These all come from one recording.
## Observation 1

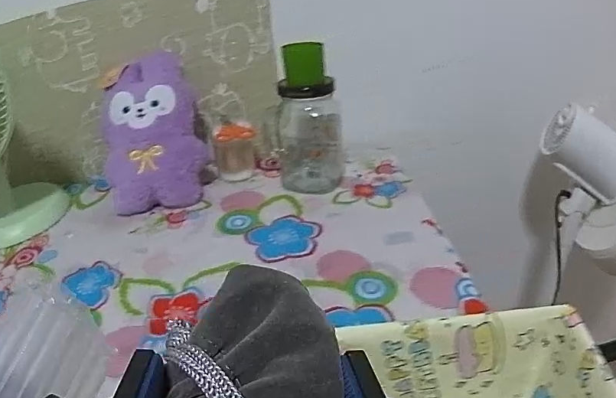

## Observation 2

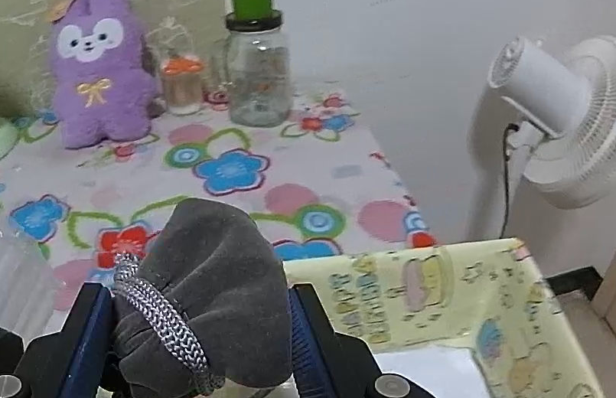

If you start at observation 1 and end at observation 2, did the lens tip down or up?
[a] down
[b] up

[a]

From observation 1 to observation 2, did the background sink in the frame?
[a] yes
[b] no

[b]

